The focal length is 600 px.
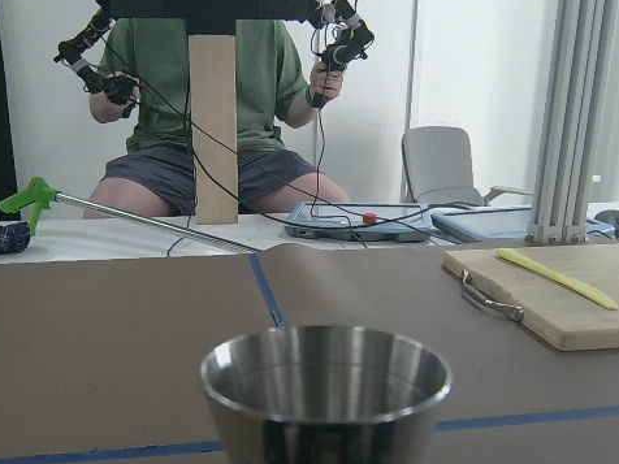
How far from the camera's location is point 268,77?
174.2cm

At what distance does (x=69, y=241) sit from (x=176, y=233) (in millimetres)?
270

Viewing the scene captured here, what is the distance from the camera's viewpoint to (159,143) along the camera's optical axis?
1651 millimetres

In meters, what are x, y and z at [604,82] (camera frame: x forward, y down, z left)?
(0.750, -0.178, -0.350)

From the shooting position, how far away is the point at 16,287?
0.608m

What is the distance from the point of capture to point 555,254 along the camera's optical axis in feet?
2.292

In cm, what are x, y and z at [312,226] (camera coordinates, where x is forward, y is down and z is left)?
(121.0, -1.0, -0.6)

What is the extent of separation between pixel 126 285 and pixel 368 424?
49.8cm

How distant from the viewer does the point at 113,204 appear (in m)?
1.439

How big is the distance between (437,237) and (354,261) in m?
0.537

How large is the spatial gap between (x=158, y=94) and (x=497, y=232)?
0.996 m

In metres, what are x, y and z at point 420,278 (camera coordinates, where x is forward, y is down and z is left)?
(0.656, 0.051, -0.119)

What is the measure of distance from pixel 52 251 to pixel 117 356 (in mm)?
734

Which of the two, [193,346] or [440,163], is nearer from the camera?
[193,346]

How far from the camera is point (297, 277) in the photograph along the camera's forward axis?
0.655 meters

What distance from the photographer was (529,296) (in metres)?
0.559

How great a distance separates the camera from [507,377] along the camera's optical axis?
0.442 metres

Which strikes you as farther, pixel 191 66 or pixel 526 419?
pixel 191 66

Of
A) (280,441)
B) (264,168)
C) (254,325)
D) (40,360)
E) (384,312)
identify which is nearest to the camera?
(280,441)

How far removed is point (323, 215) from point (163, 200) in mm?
485

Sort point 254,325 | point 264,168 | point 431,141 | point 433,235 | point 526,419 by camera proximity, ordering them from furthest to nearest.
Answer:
point 431,141 > point 264,168 > point 433,235 > point 254,325 > point 526,419

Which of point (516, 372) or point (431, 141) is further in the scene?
point (431, 141)

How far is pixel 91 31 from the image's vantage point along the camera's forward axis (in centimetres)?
131.5
